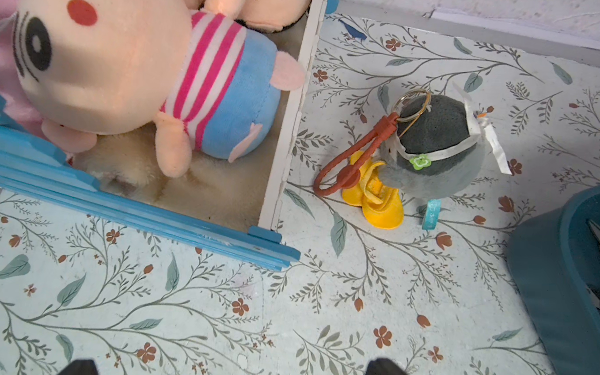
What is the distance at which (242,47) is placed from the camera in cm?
18.9

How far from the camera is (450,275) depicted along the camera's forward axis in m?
0.296

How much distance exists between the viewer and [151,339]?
229mm

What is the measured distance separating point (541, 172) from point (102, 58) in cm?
39.2

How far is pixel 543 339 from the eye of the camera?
285 mm

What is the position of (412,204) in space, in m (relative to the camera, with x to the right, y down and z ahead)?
(0.103, 0.016, 0.312)

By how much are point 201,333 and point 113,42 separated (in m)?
0.213

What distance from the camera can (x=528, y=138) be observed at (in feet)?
1.171

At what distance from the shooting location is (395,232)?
30.0cm

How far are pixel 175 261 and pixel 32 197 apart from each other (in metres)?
0.155

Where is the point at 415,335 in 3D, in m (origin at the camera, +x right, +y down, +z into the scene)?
(0.096, 0.121, 0.274)

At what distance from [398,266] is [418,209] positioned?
0.057 m

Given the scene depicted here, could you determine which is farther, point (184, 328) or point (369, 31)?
point (369, 31)

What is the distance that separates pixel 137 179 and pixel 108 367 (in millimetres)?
158

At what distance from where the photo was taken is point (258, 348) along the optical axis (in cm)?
24.4

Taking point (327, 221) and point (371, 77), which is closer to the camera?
point (327, 221)

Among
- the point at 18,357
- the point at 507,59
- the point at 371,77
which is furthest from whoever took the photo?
the point at 507,59

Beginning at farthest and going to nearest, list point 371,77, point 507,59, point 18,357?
point 507,59 → point 371,77 → point 18,357

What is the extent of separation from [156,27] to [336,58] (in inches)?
9.32

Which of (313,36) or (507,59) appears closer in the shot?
(313,36)

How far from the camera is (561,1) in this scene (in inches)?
15.89

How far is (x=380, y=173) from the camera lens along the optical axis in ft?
0.936

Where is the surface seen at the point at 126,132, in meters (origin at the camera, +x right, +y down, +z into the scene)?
(-0.122, -0.037, 0.192)
